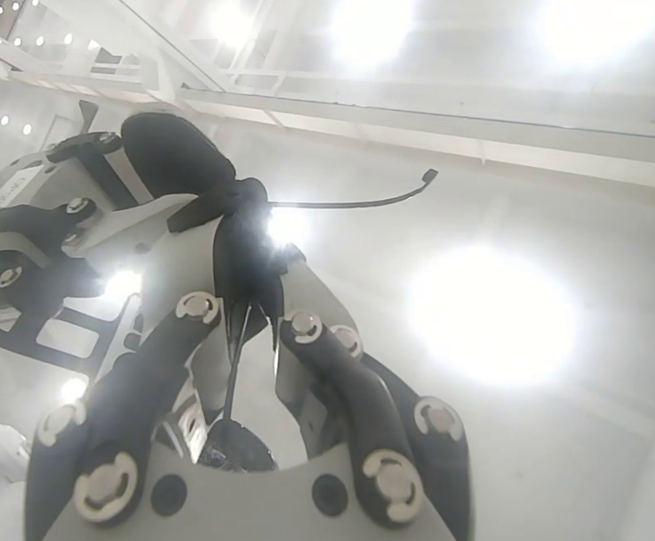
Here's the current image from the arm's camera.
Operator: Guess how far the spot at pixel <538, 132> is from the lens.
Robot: 429 centimeters
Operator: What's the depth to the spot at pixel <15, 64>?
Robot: 484 centimeters
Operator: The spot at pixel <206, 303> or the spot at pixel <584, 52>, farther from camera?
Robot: The spot at pixel <584, 52>
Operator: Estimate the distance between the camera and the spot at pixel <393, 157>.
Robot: 499 centimeters
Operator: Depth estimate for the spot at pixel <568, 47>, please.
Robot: 400 centimeters
